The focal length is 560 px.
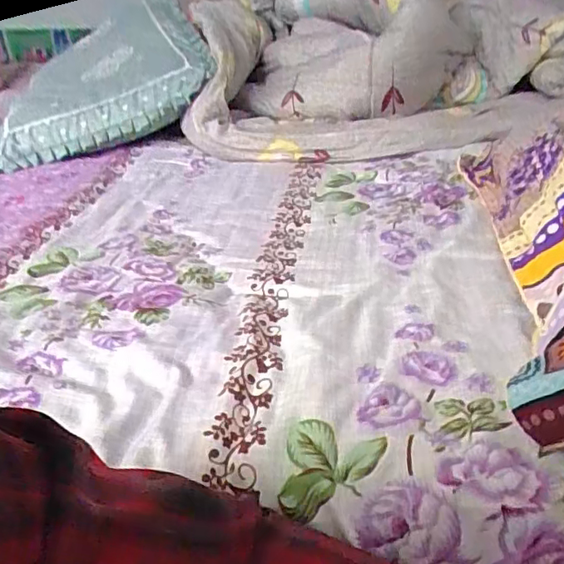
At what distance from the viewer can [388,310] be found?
1.811 ft

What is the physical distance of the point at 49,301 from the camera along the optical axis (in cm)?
60.9

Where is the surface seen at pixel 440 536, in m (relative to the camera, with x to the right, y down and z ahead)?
(0.100, 0.161, 0.351)

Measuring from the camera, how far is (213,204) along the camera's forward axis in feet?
2.80

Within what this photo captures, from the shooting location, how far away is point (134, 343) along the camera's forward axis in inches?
20.37

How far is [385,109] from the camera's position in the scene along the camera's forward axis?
1085 mm

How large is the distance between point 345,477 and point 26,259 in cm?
51.2

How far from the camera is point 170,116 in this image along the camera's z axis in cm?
104.0

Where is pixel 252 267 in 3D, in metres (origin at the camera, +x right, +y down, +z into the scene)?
(-0.035, -0.017, 0.670)

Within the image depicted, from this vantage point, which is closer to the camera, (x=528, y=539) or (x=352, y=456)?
(x=528, y=539)

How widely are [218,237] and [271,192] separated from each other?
18.9 cm

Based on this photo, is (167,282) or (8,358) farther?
(167,282)

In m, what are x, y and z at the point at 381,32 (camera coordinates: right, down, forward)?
(0.206, -0.517, 1.185)

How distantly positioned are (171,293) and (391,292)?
0.775ft

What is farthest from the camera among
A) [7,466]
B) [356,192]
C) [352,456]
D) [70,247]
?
[356,192]

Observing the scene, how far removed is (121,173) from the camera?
0.97 metres

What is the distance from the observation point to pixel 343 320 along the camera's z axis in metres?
0.54

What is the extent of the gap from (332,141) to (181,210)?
304 millimetres

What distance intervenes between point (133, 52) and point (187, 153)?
0.28m

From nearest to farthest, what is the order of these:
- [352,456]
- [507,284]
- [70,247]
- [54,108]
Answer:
1. [352,456]
2. [507,284]
3. [70,247]
4. [54,108]

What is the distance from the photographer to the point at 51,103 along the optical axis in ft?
3.33

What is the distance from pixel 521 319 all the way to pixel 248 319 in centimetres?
25.5
